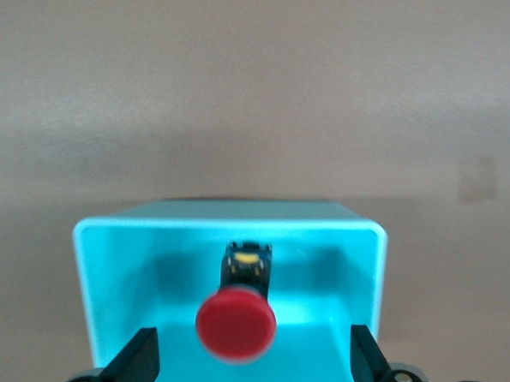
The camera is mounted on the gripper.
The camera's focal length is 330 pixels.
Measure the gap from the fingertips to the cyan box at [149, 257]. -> 95 mm.
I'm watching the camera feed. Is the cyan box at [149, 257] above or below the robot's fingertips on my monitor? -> Above.
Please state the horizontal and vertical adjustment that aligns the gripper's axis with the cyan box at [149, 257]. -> 73 mm to the left / 26 mm up.
